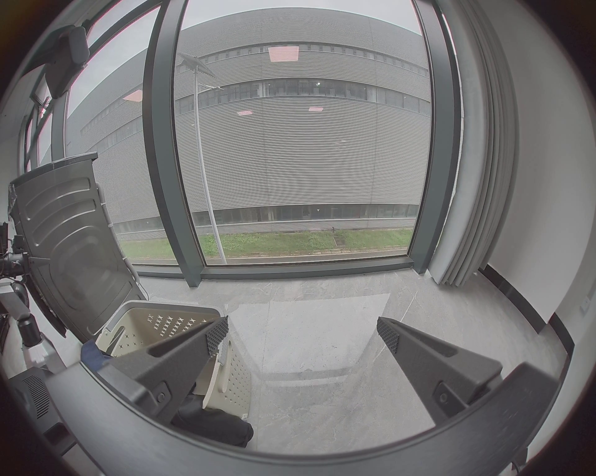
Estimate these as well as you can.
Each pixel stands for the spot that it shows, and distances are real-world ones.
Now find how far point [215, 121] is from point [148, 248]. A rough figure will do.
Somewhere around 96 cm.
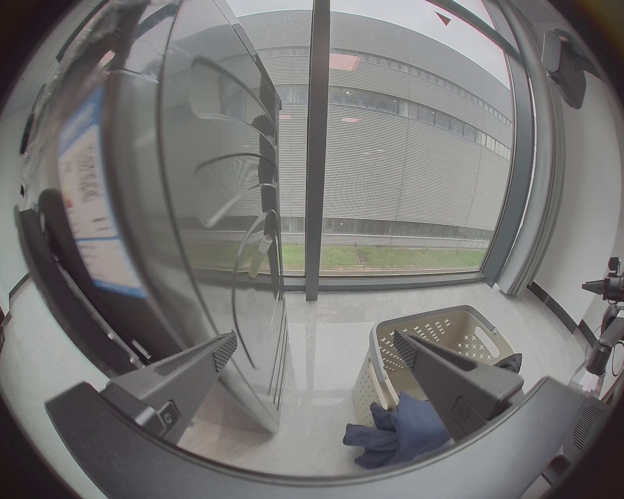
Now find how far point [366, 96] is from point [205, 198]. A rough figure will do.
Somewhere around 89 cm.
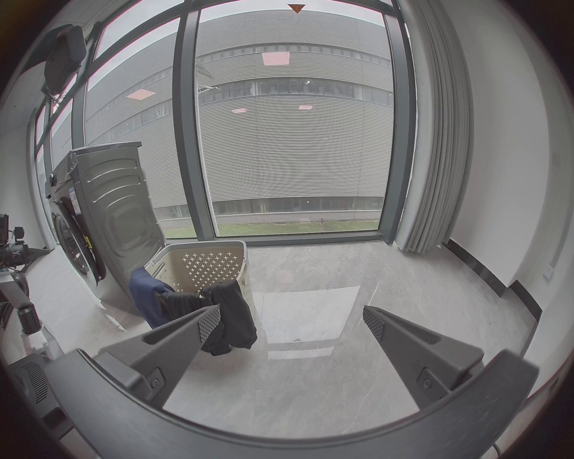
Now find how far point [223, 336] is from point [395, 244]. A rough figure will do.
Somewhere around 133 cm.
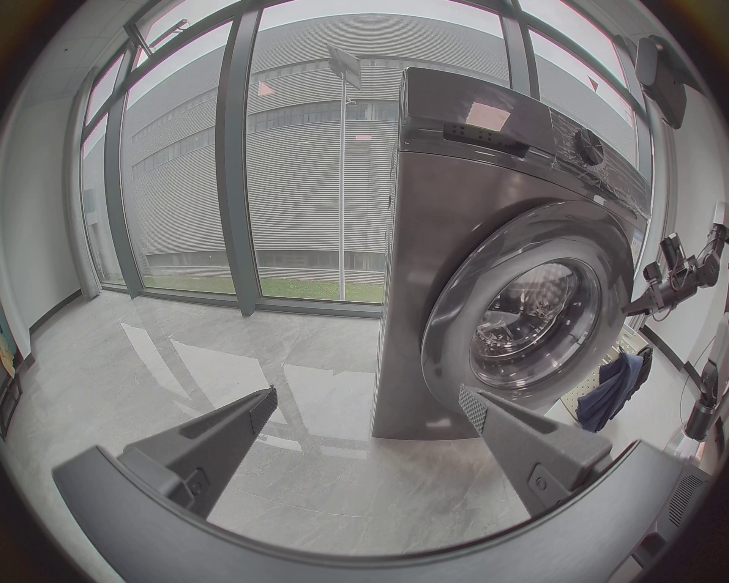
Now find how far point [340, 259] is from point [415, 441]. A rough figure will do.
Somewhere around 89 cm.
